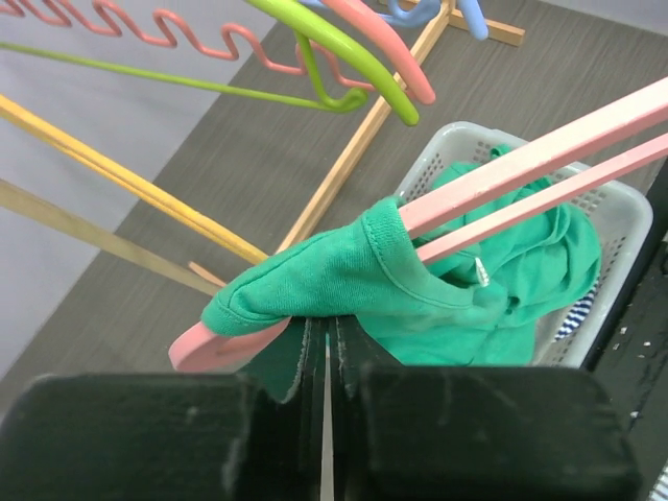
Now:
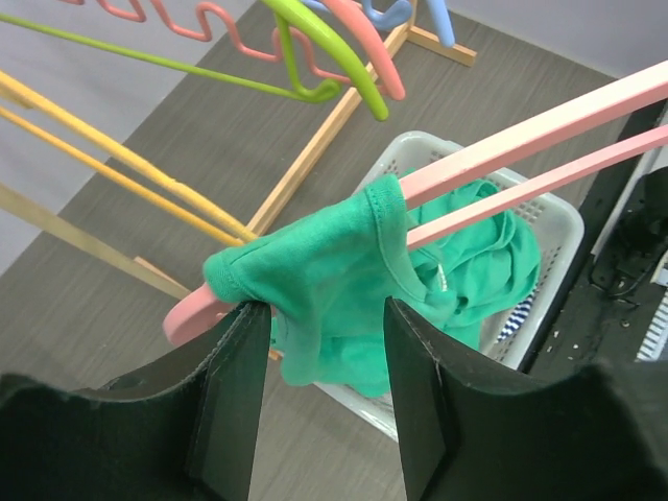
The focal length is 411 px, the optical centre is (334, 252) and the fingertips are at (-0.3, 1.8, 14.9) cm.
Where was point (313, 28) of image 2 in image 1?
[333, 42]
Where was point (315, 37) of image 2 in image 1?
[336, 50]
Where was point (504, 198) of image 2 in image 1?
[531, 205]
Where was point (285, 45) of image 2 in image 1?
[307, 59]
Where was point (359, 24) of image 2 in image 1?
[382, 35]
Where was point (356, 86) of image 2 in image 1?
[383, 95]
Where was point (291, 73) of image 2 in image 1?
[316, 86]
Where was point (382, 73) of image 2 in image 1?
[409, 78]
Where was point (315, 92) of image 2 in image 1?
[342, 102]
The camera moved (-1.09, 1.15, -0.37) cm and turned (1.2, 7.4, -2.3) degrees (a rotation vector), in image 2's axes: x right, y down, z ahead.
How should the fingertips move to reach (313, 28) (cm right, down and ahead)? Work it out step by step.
In image 1: (333, 42)
Lens distortion: small
Corrected for the turn = (333, 42) rotated by (-1.2, -7.4, 2.3) degrees = (288, 50)
Shift in x = 288 − 313 = -25 px
Pixels from centre = 288 − 334 = -46 px
Depth = (focal length × move right − pixels from centre × move ahead) / shift = (411 × (-1.09) − (-46) × (-0.37)) / (-25) = (-447.99 − 17.02) / (-25) = -465.01 / (-25) = 18.6 cm
Right of the camera = (x − centre x) × depth / focal length = (313 − 334) × 18.6 / 411 = -1.0 cm
Down from the camera = (y − centre y) × depth / focal length = (28 − 252) × 18.6 / 411 = -10.1 cm
Offset = (right, down, depth) − fingertips = (-1.0, -10.1, 18.6) − (-0.3, 1.8, 14.9) = (-0.7, -11.9, 3.7) cm
Between the fingers? no
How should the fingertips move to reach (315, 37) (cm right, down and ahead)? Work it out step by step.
In image 1: (336, 50)
Lens distortion: small
Corrected for the turn = (336, 50) rotated by (-1.2, -7.4, 2.3) degrees = (291, 59)
Shift in x = 291 − 315 = -24 px
Pixels from centre = 291 − 334 = -43 px
Depth = (focal length × move right − pixels from centre × move ahead) / shift = (411 × (-1.09) − (-43) × (-0.37)) / (-24) = (-447.99 − 15.91) / (-24) = -463.9 / (-24) = 19.3 cm
Right of the camera = (x − centre x) × depth / focal length = (315 − 334) × 19.3 / 411 = -0.9 cm
Down from the camera = (y − centre y) × depth / focal length = (37 − 252) × 19.3 / 411 = -10.1 cm
Offset = (right, down, depth) − fingertips = (-0.9, -10.1, 19.3) − (-0.3, 1.8, 14.9) = (-0.6, -11.9, 4.4) cm
Between the fingers? no
